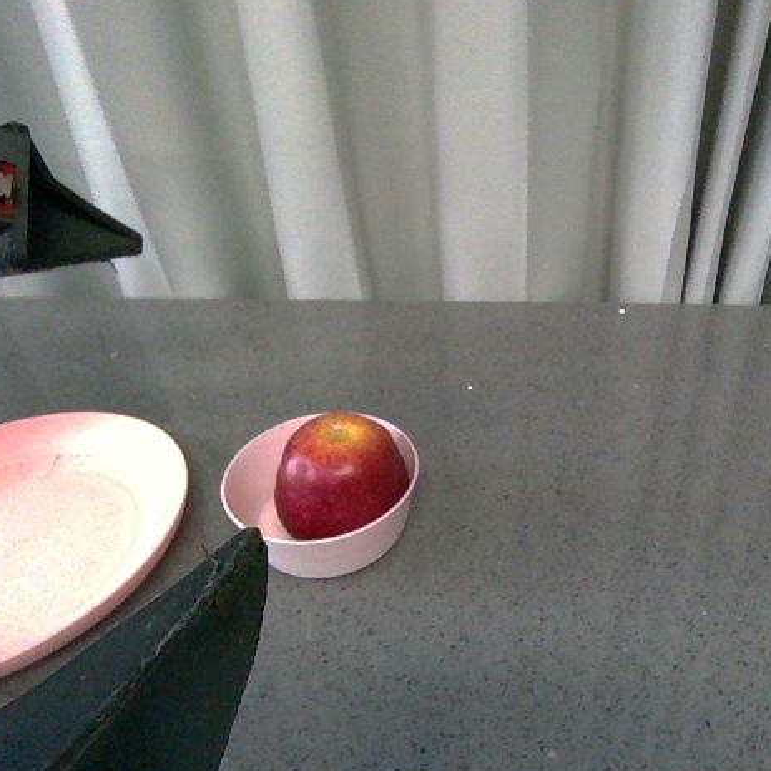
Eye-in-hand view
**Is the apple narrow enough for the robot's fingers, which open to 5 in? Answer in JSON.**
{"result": true}

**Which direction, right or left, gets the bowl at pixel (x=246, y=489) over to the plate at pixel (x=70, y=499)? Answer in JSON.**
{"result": "left"}

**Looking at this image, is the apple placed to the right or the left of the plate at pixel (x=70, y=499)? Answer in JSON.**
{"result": "right"}

